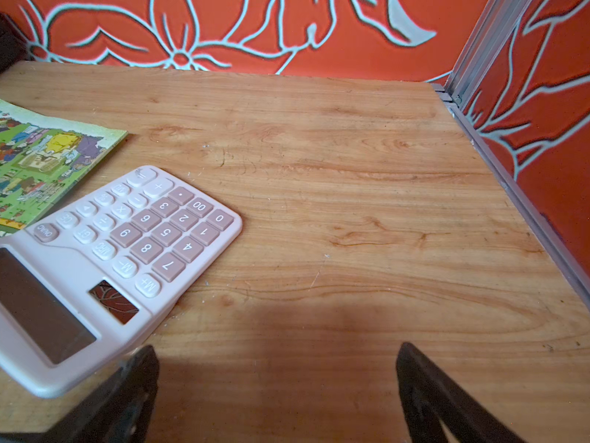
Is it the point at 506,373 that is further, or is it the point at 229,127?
the point at 229,127

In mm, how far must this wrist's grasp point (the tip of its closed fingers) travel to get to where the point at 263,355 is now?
70

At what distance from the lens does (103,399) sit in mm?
65

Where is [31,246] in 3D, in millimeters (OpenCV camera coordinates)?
(-172, 15, 149)

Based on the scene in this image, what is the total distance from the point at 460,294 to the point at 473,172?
147 millimetres

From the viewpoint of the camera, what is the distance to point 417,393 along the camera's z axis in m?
0.086

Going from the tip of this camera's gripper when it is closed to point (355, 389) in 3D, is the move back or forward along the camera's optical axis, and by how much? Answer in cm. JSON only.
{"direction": "forward", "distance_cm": 5.7}

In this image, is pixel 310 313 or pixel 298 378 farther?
pixel 310 313

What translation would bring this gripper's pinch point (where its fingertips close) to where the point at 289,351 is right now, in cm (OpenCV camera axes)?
(0.4, 2.9, 6.5)

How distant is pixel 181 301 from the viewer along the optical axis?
0.557 ft

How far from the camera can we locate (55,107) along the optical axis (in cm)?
28.6

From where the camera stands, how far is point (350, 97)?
35.5 cm

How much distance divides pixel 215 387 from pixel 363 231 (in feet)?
0.504

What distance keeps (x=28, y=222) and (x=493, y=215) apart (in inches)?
15.87

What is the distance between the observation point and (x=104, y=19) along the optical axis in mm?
344

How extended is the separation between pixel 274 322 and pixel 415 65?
17.43 inches

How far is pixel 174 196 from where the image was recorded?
0.201 meters

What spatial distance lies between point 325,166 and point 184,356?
0.201 meters

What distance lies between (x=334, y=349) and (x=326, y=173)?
0.510 feet

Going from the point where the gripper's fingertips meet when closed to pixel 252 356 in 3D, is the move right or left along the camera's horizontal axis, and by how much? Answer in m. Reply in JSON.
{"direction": "left", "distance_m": 0.019}

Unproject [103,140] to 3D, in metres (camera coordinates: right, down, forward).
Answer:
(-0.202, -0.080, 0.245)

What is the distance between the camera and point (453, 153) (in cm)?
29.7

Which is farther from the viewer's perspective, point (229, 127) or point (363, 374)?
point (229, 127)

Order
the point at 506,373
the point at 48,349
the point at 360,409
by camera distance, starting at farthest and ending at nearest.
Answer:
1. the point at 506,373
2. the point at 360,409
3. the point at 48,349

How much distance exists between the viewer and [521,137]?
34.1 centimetres

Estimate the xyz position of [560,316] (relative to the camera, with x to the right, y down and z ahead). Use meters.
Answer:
(0.188, 0.063, 0.194)

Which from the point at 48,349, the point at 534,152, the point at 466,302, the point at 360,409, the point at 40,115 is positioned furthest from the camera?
the point at 534,152
